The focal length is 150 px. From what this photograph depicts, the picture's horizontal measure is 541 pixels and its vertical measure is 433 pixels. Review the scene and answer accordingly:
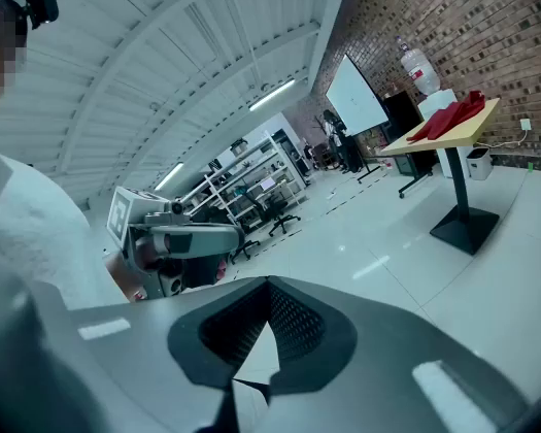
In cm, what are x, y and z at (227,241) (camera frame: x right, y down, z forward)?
(-4.5, 2.7, 16.0)

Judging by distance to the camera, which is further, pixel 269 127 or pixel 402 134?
pixel 269 127

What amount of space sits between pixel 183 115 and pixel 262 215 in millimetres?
2439

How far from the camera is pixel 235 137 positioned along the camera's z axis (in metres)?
3.924

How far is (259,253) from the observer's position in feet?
8.718

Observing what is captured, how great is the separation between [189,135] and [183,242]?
13.122 ft

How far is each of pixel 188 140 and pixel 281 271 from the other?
143.21 inches

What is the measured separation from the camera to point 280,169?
3627mm

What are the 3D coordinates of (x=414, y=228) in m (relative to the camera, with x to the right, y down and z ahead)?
(1.209, 0.124, 1.038)

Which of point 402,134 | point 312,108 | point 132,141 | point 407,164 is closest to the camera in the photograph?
point 402,134

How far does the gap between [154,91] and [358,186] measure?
359.5 centimetres

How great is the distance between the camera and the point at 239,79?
2.295m

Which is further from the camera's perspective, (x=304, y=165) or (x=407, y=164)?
(x=304, y=165)

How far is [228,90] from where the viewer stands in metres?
2.421

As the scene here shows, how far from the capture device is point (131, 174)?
106.83 inches

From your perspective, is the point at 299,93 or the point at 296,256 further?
the point at 299,93

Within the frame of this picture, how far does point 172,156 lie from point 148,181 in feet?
3.440

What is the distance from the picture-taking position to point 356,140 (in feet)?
8.595

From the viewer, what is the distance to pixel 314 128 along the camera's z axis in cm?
416.9

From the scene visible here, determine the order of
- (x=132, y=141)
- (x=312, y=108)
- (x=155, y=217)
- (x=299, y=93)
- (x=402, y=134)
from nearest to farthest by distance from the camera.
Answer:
(x=155, y=217)
(x=402, y=134)
(x=132, y=141)
(x=299, y=93)
(x=312, y=108)

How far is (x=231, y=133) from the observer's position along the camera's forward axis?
3873 mm

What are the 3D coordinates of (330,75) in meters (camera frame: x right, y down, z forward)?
(1.213, -2.789, 2.296)

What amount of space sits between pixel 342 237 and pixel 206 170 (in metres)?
3.899
